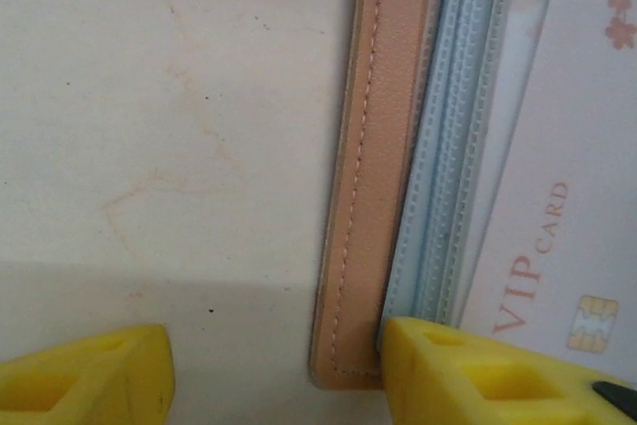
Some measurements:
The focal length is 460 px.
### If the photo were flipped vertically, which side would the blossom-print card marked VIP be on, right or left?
Right

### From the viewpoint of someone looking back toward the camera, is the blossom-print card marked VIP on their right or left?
Left

